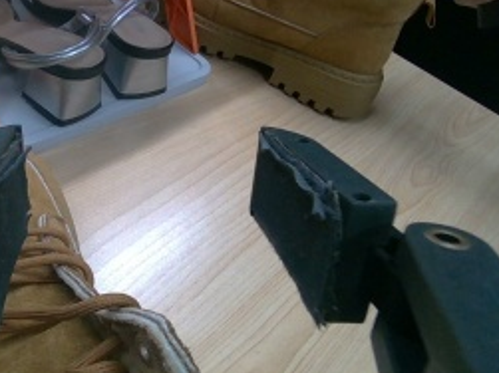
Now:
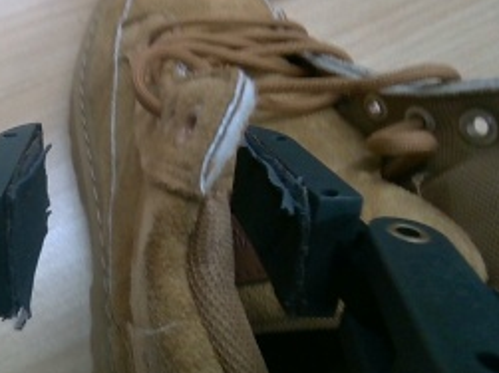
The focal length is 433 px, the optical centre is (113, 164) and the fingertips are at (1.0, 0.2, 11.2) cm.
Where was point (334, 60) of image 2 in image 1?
[69, 271]
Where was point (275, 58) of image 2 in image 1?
[35, 268]
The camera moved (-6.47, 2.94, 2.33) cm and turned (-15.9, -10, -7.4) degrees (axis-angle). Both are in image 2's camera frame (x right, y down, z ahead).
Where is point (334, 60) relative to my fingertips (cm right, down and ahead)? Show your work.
Match in image 1: (69, 271)
Lens distortion: small
Corrected for the turn = (69, 271) rotated by (15.9, 10, 7.4) degrees = (140, 147)
Disparity in x = 140 - 334 = -194 px
Pixels from centre = 140 - 113 = 27 px
Depth = (focal length * move right - pixels from centre * move ahead) / disparity = (433 * (-6.47) - 27 * 2.33) / (-194) = (-2801.51 - 62.91) / (-194) = -2864.42 / (-194) = 14.8 cm
Right of the camera = (x - centre x) * depth / focal length = (334 - 113) * 14.8 / 433 = 7.6 cm
Down from the camera = (y - centre y) * depth / focal length = (60 - 164) * 14.8 / 433 = -3.6 cm
From the fingertips = (right, down, depth) - fingertips = (7.6, -3.6, 14.8) - (1.0, 0.2, 11.2) = (6.6, -3.8, 3.6) cm
Would closing now pinch that exact spot? no
